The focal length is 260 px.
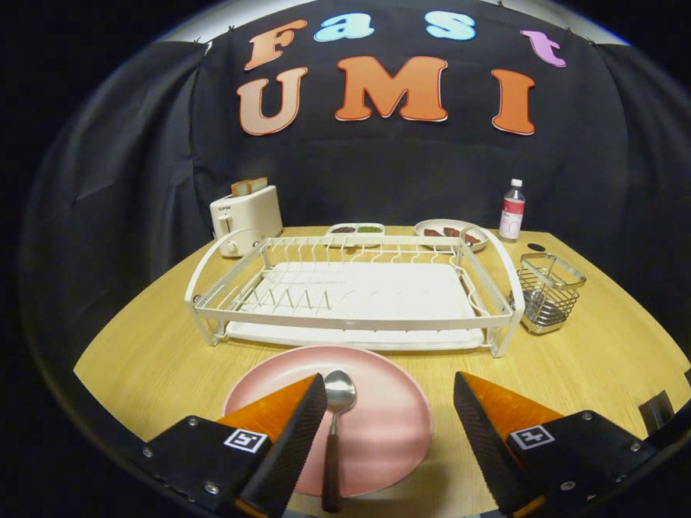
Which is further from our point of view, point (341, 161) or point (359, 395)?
point (341, 161)

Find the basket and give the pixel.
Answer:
(548, 292)

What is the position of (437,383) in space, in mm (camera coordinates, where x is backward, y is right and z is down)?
(-227, 93, 151)

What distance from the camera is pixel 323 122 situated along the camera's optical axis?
702 millimetres

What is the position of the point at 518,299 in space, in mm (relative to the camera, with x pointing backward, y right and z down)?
(-220, 179, 48)

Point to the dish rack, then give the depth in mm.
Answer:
[357, 296], 405 mm

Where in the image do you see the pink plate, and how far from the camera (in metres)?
(380, 420), 0.188 metres

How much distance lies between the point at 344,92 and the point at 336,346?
802 mm

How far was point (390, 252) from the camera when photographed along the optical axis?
548mm

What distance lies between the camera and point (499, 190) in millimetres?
678

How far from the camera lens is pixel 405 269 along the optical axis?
47.3 centimetres

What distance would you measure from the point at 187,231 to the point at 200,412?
2.841ft

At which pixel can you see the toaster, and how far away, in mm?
[246,218], 542 mm

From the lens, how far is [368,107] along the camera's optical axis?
0.652 meters

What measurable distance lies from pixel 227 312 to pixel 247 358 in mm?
76

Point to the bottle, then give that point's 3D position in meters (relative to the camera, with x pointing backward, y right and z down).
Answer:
[512, 211], at (-0.549, 0.424, -0.152)

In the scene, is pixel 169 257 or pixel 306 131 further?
pixel 169 257

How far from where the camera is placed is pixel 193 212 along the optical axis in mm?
861

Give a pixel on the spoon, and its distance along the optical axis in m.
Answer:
(336, 437), 0.177 m

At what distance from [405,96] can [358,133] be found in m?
0.201

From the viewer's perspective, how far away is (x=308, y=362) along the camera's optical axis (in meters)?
0.262

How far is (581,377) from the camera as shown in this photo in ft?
0.556

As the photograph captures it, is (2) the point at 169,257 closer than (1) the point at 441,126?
No
